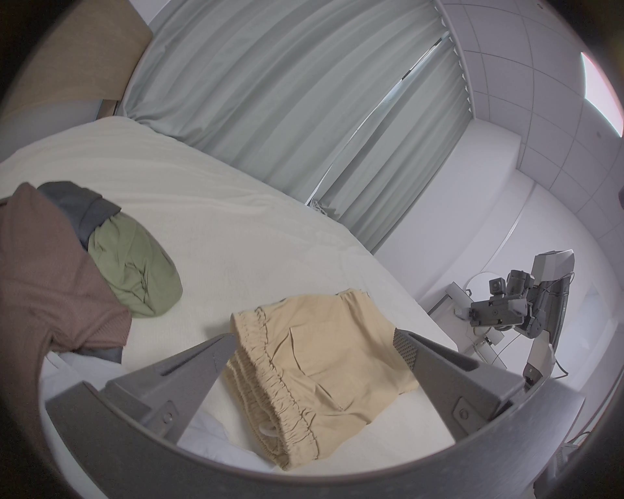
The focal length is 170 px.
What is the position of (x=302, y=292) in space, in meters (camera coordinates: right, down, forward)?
(-0.020, 0.091, 0.354)

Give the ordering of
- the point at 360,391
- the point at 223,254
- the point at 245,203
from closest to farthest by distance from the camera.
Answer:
the point at 360,391 → the point at 223,254 → the point at 245,203

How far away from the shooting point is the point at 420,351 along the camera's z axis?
0.065 metres

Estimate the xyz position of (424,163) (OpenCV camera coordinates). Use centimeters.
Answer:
(132.3, -101.2, 161.8)

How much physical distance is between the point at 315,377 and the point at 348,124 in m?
1.423

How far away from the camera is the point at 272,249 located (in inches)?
16.50

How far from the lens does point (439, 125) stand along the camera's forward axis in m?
1.325

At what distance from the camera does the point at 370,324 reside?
340mm

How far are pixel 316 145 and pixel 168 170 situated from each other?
38.87 inches

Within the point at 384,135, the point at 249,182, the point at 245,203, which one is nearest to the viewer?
the point at 245,203

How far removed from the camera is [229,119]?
2.542ft

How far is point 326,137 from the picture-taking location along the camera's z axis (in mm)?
1072

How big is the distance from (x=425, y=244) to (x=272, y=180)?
1.969 m

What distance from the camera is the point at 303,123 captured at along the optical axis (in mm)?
944

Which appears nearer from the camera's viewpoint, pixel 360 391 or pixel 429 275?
pixel 360 391

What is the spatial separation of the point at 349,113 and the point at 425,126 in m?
0.962

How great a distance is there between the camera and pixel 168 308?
0.148 meters

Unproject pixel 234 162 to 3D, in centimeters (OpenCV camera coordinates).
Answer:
(-49.1, -55.6, 94.1)

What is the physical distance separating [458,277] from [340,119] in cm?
229.5

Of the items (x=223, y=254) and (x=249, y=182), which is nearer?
(x=223, y=254)

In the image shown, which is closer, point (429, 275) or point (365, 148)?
point (365, 148)

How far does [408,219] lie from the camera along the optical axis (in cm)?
204.4

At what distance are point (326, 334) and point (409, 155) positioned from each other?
1.936 m
